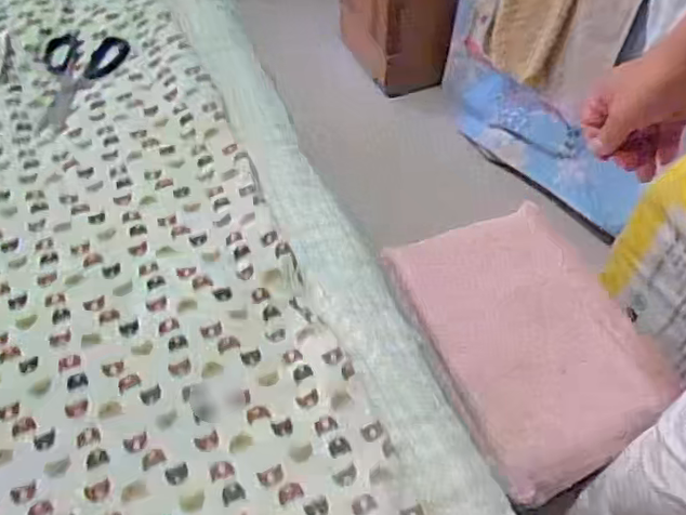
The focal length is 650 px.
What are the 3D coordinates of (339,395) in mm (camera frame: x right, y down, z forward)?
(-3, 114, 536)

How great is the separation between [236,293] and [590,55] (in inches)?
35.07

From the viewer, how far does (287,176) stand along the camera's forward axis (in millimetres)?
706

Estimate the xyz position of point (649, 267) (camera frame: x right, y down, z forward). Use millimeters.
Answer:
(462, 15, 976)

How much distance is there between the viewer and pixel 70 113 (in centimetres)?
75.1

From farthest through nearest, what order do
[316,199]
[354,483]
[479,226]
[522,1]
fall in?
[522,1]
[479,226]
[316,199]
[354,483]

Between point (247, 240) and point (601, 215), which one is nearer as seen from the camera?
point (247, 240)

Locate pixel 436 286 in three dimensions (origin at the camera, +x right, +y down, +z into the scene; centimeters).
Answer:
(11.5, 3.5, 79.7)

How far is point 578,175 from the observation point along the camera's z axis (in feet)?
4.365

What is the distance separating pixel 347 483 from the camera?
1.594 ft

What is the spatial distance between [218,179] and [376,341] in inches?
9.81

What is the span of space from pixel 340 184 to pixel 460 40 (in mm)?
407

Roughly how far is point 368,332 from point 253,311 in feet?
0.346

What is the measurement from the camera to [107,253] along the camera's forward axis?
2.038 ft

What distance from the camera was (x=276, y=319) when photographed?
58.5 cm

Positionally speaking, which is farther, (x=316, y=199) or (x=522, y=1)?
(x=522, y=1)

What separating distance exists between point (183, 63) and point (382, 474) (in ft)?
1.811

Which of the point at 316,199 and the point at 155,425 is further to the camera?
the point at 316,199

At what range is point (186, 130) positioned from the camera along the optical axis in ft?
2.397

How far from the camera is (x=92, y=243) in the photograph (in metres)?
0.629

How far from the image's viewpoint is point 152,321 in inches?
22.67

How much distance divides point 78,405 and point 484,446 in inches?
16.08

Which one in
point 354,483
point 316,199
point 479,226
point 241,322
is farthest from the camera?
point 479,226
